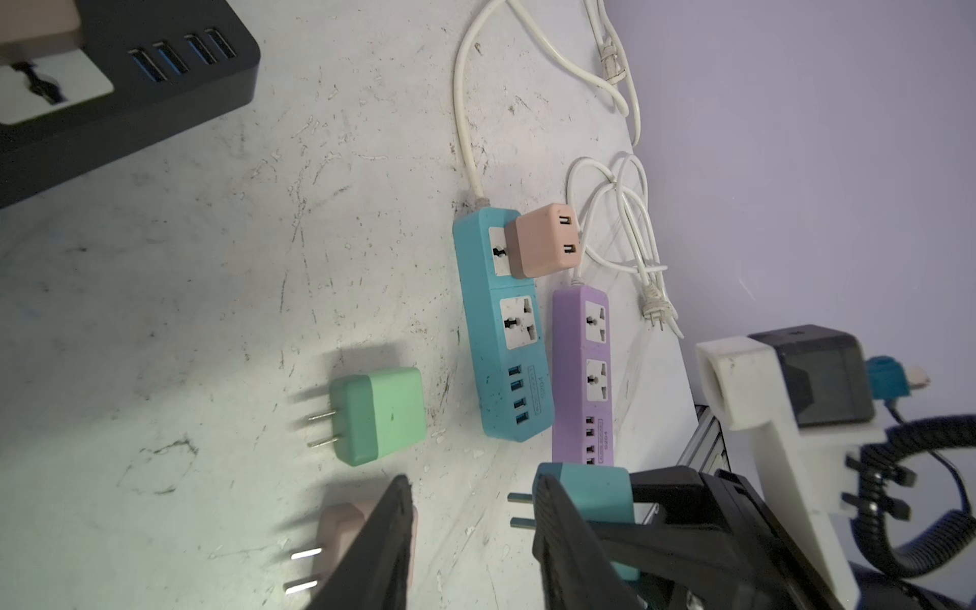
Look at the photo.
How far and in which direction is the pink plug from the gripper's fingertips? Give it as x, y, z in cm using camera axes x right, y down, z forward.
Answer: (4.3, -8.8, 13.5)
